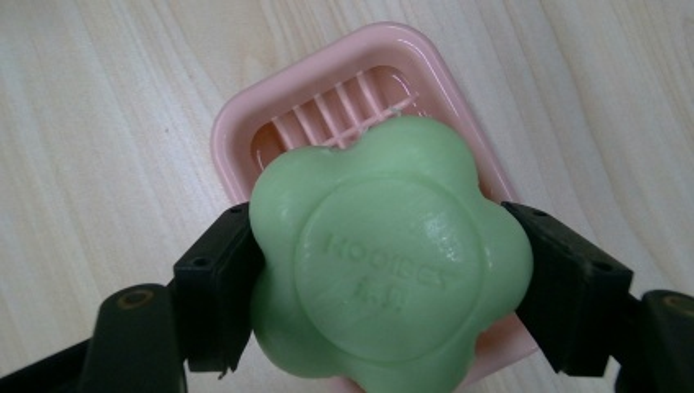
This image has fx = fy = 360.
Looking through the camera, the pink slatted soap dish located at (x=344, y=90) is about 5.2 in away.
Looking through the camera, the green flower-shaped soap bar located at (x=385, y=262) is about 2.7 in away.
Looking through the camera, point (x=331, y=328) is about 2.7 in away.
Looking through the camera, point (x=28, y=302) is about 6.3 in away.
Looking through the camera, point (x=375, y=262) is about 2.7 in away.
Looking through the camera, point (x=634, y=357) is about 2.5 in away.
